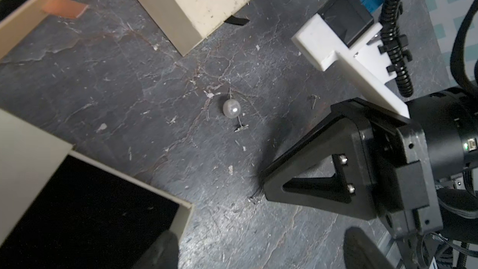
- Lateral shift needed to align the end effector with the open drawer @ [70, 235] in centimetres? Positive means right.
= -8.6
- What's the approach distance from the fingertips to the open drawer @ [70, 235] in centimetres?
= 1.5
